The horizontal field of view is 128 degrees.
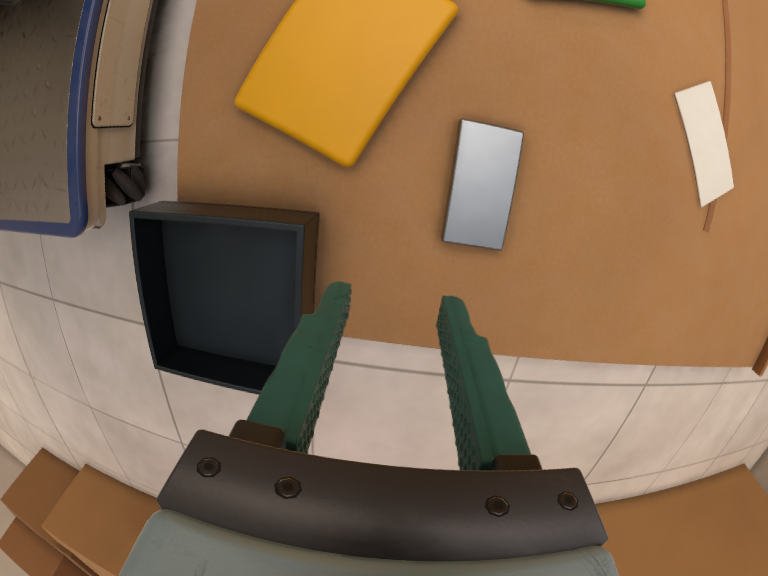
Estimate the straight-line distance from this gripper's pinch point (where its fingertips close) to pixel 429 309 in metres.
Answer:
0.234

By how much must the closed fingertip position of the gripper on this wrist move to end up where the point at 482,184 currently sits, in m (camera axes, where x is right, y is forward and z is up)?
(0.094, 0.157, 0.112)

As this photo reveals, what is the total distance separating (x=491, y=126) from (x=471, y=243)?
0.404 ft

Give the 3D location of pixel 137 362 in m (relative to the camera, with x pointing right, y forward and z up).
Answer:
(-0.466, 0.523, -0.141)

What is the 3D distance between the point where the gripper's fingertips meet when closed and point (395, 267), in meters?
0.213

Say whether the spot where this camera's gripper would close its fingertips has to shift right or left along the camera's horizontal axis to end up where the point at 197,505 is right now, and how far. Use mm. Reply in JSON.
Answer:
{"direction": "left", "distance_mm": 36}

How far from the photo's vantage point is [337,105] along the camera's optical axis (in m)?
0.297

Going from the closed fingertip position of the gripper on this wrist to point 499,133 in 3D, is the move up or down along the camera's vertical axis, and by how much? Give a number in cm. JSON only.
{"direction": "up", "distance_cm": 16.1}

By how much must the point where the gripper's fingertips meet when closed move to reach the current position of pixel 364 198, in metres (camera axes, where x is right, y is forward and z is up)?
(-0.026, 0.182, 0.102)

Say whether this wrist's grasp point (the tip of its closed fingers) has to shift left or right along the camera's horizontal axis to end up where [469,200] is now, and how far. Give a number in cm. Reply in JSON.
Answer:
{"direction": "right", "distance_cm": 8.1}

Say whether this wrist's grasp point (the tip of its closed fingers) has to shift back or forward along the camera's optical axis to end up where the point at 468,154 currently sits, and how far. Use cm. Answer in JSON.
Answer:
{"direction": "forward", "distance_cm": 14.6}

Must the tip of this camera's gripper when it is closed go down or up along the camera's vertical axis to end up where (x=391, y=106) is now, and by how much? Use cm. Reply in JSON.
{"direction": "up", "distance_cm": 19.0}

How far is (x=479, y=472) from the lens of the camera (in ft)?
0.190

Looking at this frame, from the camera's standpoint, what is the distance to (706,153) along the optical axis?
0.947 ft

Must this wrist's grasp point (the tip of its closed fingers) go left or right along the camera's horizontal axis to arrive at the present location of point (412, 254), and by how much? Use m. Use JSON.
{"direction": "right", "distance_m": 0.026}

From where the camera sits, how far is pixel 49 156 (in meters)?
0.226

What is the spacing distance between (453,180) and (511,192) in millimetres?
62

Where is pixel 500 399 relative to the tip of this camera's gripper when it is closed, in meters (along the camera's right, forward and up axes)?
(0.029, -0.073, -0.025)

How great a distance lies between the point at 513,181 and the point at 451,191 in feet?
0.217

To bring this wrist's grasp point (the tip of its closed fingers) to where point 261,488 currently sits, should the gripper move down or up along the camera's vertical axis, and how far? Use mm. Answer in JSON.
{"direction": "down", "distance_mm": 26}
